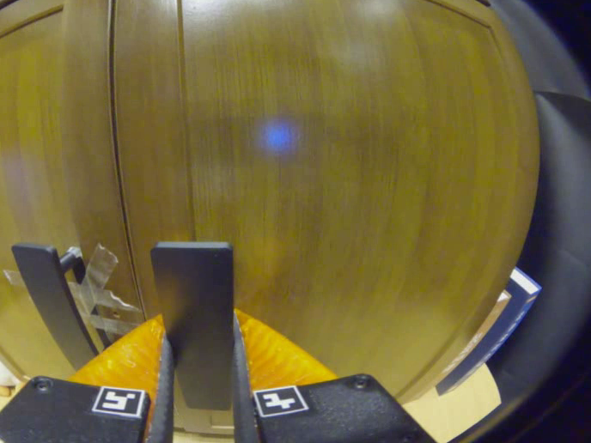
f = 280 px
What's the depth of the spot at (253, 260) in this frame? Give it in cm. About 13.9 cm.
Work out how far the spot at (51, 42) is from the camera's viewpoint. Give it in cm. About 7.2 cm.
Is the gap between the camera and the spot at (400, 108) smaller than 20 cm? Yes.
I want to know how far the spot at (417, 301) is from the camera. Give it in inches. About 6.7 in.
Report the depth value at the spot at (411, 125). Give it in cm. About 12.3 cm.
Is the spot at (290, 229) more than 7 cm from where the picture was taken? Yes.
